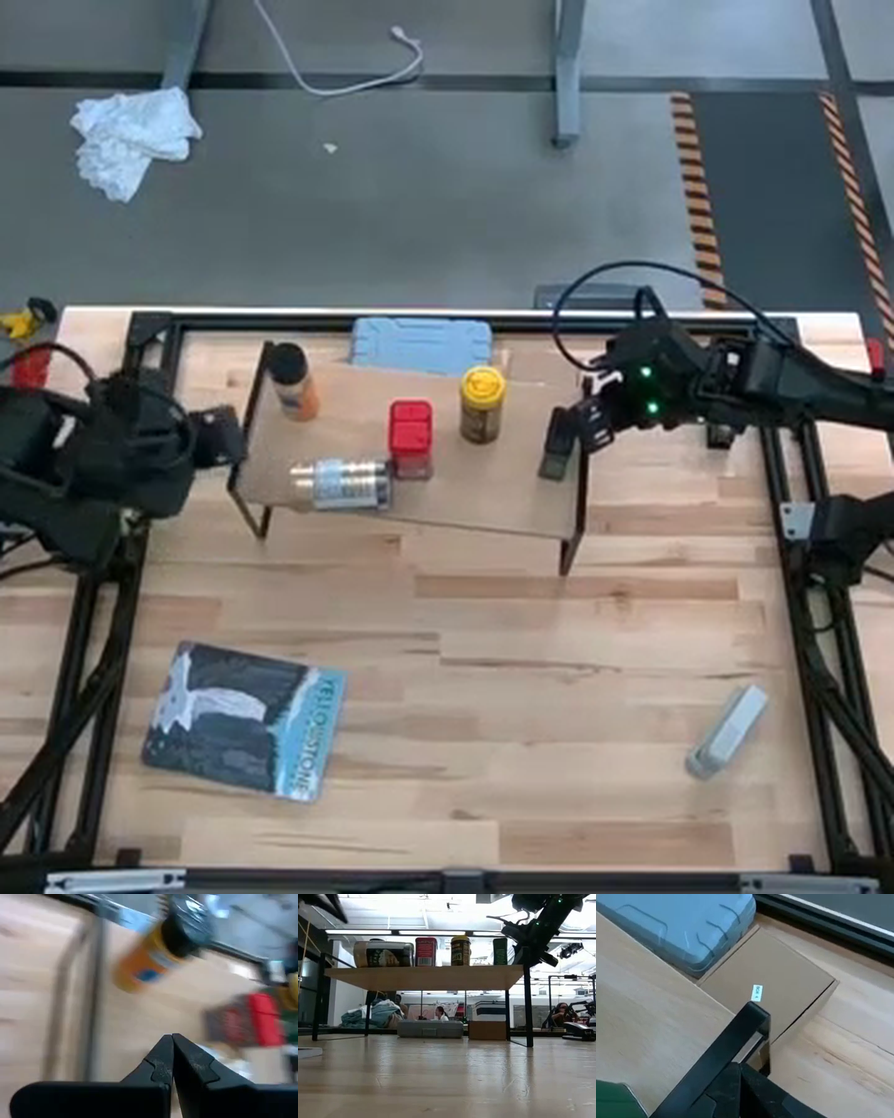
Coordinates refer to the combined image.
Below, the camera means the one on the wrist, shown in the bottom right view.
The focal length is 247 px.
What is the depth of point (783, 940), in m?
0.31
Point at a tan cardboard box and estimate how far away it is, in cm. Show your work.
Position in the image: (781, 983)
Opposite edges: (728, 951), (811, 1018)
Apparent span = √((811 − 728)² + (1018 − 951)²) = 107 px
Real span ≈ 10.9 cm
Distance from the camera = focal length × real span ÷ apparent span = 247 × 10.9 ÷ 107 = 25.2 cm
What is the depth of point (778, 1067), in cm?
26.9
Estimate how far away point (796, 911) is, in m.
0.30
